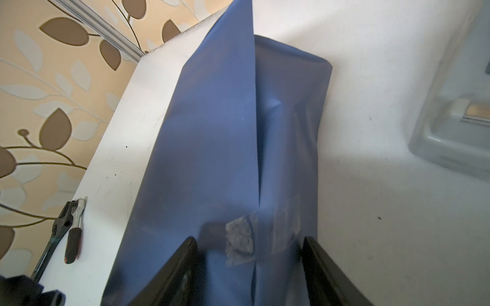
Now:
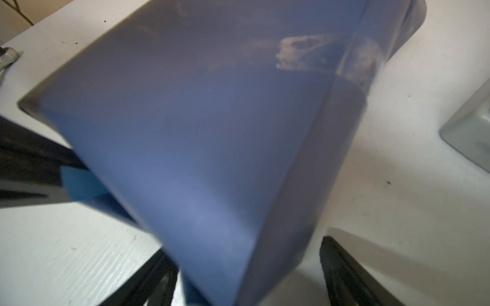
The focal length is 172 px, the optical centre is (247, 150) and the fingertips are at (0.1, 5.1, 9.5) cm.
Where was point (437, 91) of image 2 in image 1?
[394, 102]
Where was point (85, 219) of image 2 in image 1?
out of view
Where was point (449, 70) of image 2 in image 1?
[398, 75]
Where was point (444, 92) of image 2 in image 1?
[401, 101]
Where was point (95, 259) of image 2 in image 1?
out of view
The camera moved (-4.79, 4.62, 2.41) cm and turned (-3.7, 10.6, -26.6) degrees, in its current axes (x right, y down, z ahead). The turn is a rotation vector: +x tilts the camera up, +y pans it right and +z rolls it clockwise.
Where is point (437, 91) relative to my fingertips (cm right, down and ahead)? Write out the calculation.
Same point in image 1: (394, 102)
Lens distortion: small
Without the rotation = (394, 102) rotated by (3.7, -10.6, 26.6) degrees = (355, 153)
Shift in x = 355 - 437 = -82 px
Pixels from centre = 355 - 247 = 108 px
Depth = (focal length × move right - pixels from centre × move ahead) / shift = (172 × (-4.79) - 108 × 2.41) / (-82) = (-823.88 - 260.28) / (-82) = -1084.16 / (-82) = 13.2 cm
Right of the camera ≈ 14.6 cm
Down from the camera ≈ -4.2 cm
From the fingertips = (right, down, depth) - fingertips = (14.6, -4.2, 13.2) - (0.1, 5.1, 9.5) = (14.5, -9.3, 3.7) cm
Between the fingers? no
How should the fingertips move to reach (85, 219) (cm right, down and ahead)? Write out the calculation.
Same point in image 1: out of view, so can't triangulate
Estimated depth ≈ 13.2 cm
Right of the camera ≈ -12.6 cm
Down from the camera ≈ 5.0 cm
From the fingertips = (right, down, depth) - fingertips = (-12.6, 5.0, 13.2) - (0.1, 5.1, 9.5) = (-12.7, -0.1, 3.7) cm
Between the fingers? no
